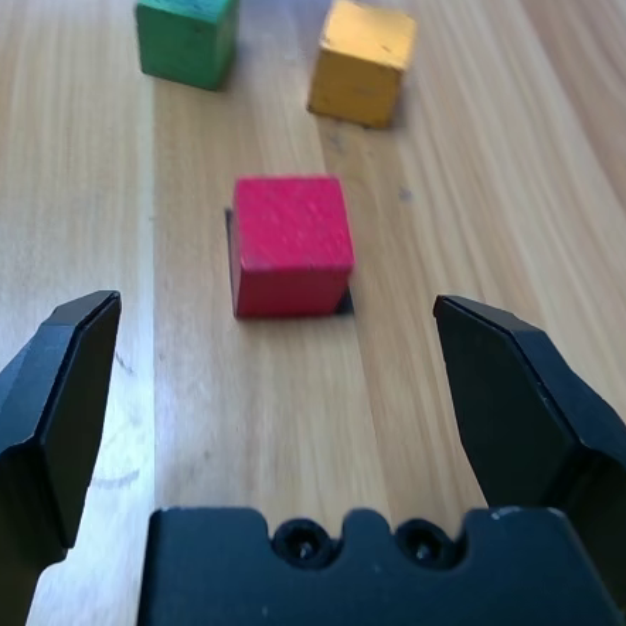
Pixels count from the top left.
The green block near [187, 10] is how far from the camera, in inches? Roughly is fine.
10 inches
Compute the depth of the yellow block near [367, 41] in camera coordinates. In inches, please. Roughly is fine.
10 inches
Between the yellow block near [367, 41] and the green block near [187, 10], how far is it, in inches? Roughly is fine.
3 inches
